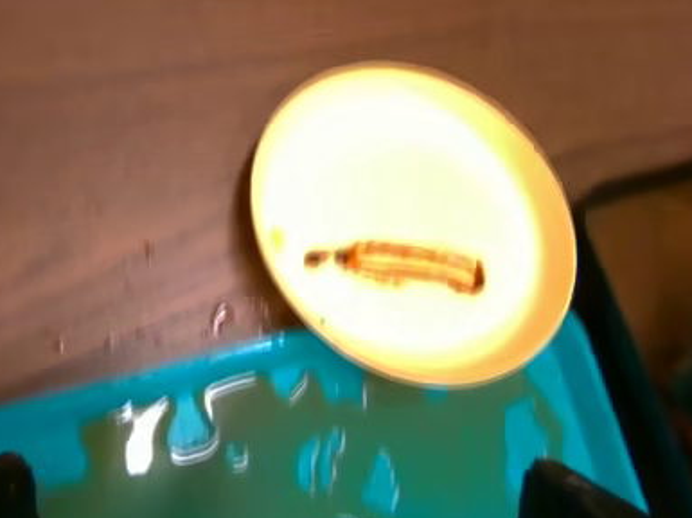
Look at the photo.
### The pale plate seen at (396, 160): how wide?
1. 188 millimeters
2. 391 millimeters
1

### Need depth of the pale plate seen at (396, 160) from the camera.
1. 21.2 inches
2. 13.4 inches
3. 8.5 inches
2

